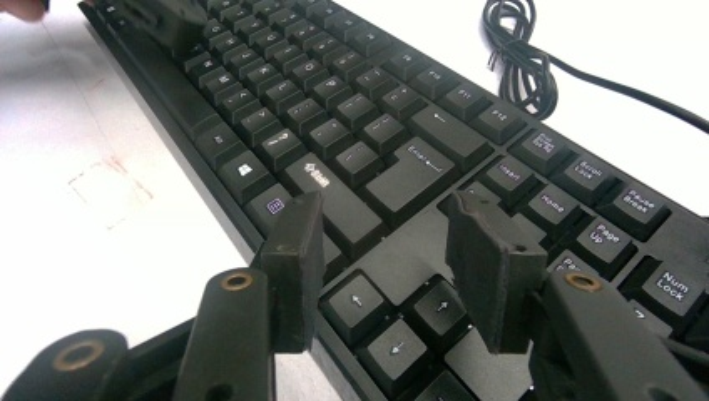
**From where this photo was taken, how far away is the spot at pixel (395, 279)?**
12.2 centimeters

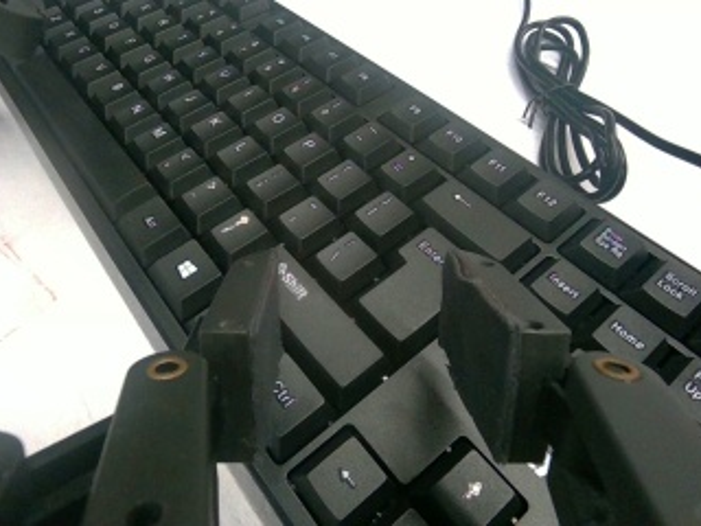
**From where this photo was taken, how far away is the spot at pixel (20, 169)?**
18.7 centimeters

